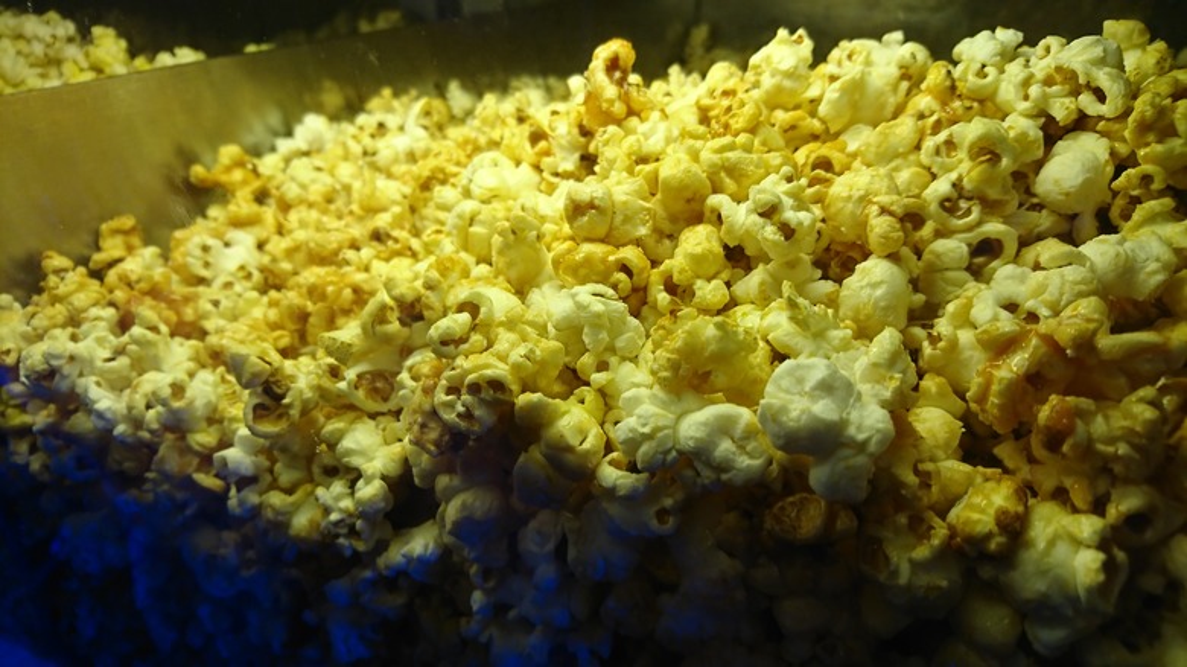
Find the real distance, not the image one, between the golden brown popcorn piece located at (807, 521) and the white popcorn piece located at (1062, 576). Round it. Reply in plain English.
=> Between the golden brown popcorn piece located at (807, 521) and the white popcorn piece located at (1062, 576), the distance is 2 inches.
What depth would a depth sensor at the camera report for the golden brown popcorn piece located at (807, 521)? Round it. Reply in plain English.
=> The distance from the camera to the golden brown popcorn piece located at (807, 521) is 10 inches.
the depth at the white popcorn piece located at (1062, 576)? Round it. Reply in plain English.
=> By my estimate, the white popcorn piece located at (1062, 576) is 9 inches from the camera.
Is point (1174, 469) in excess of 16 inches from the lens?
=> no
